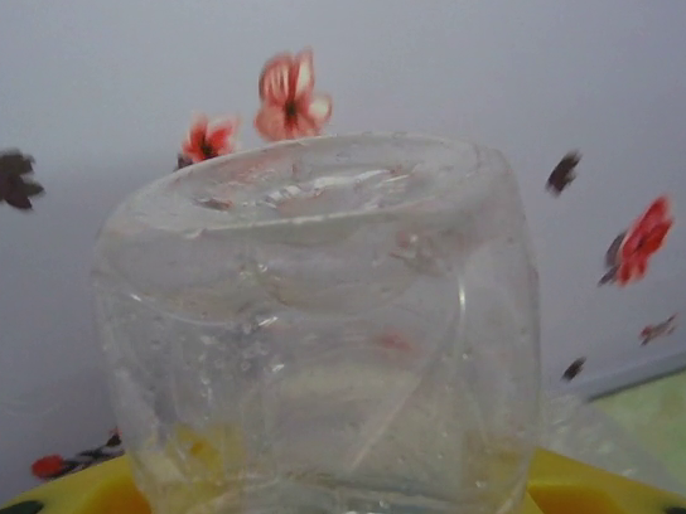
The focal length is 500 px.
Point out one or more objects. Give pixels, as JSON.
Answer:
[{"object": "clear plastic bottle", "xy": [320, 347]}]

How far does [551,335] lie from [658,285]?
0.161m

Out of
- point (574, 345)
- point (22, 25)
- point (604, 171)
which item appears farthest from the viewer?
point (574, 345)

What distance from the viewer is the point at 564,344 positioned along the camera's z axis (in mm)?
630

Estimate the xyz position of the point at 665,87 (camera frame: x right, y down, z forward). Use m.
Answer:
(0.302, -0.159, 0.462)

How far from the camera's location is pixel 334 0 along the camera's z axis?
1.087 ft

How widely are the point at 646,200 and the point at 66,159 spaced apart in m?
0.556

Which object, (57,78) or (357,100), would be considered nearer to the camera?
(57,78)

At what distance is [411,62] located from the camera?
1.219ft

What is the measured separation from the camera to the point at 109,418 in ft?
1.490

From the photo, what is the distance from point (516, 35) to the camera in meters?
0.388

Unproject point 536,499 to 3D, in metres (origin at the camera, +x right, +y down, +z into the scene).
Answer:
(0.025, 0.031, 0.063)

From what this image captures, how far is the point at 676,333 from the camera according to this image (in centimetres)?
70.9

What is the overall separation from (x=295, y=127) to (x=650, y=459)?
567 mm

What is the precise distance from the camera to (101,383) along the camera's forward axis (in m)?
0.430

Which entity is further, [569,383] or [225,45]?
[569,383]

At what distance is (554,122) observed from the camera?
17.46 inches

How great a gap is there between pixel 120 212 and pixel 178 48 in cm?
11.8
